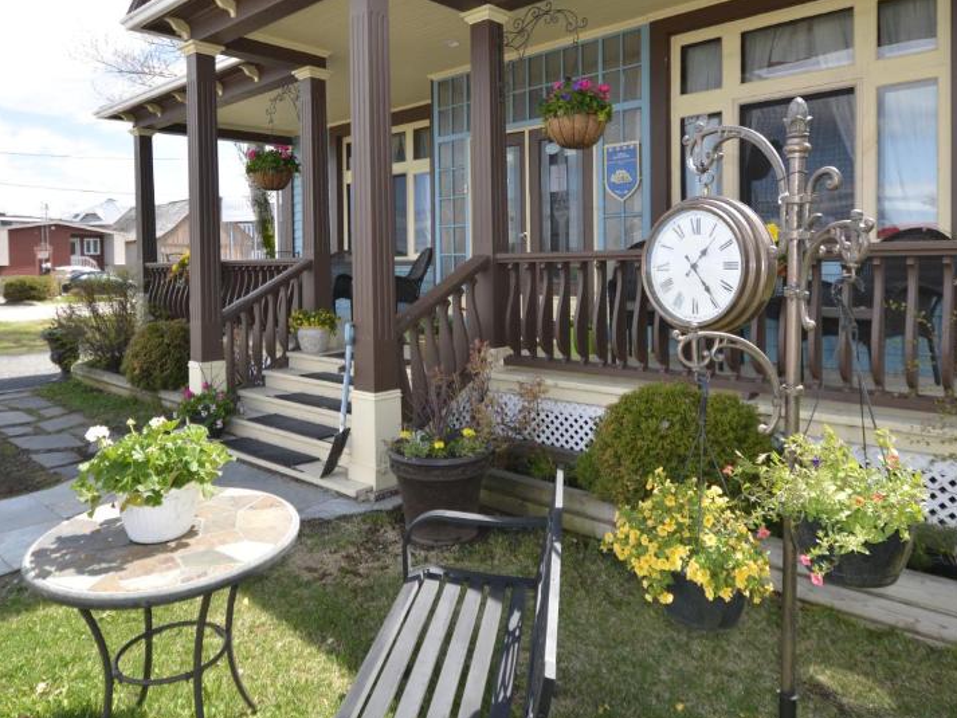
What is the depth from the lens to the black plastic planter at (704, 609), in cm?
216.0
